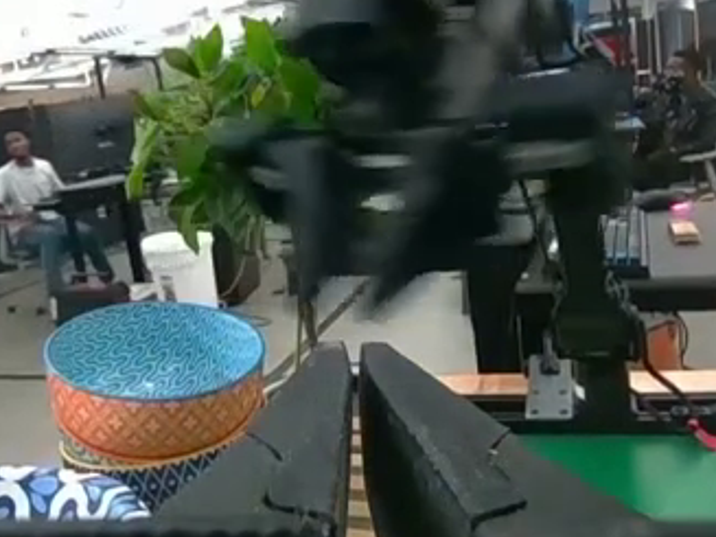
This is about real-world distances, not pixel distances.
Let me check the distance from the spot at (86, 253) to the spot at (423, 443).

4447 millimetres

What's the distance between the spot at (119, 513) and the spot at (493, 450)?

247 millimetres

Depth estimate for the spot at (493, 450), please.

72 millimetres

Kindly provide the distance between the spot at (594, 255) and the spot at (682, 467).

223 millimetres

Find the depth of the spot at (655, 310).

1163 millimetres

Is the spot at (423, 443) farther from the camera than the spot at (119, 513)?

no

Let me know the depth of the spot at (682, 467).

724 millimetres

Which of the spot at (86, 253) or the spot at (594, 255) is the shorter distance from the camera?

the spot at (594, 255)

